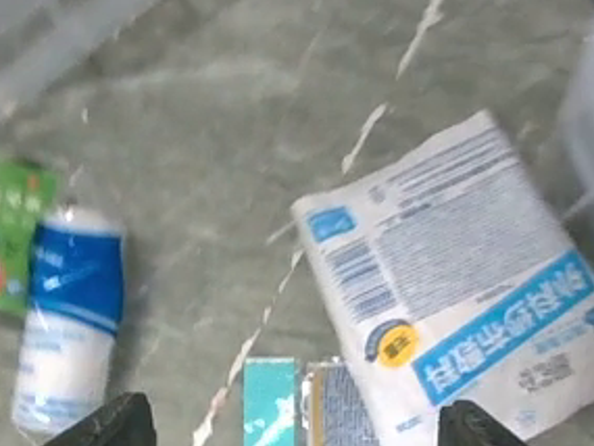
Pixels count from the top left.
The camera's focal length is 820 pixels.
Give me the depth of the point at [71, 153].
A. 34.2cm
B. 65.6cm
A

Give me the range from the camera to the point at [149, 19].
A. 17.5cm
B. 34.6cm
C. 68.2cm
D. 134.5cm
B

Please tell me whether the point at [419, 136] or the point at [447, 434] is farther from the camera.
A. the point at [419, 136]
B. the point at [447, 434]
A

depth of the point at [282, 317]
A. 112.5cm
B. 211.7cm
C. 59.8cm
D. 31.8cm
D

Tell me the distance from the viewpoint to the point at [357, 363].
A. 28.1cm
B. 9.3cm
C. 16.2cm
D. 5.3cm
A

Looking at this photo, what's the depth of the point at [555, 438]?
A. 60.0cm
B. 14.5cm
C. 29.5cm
C

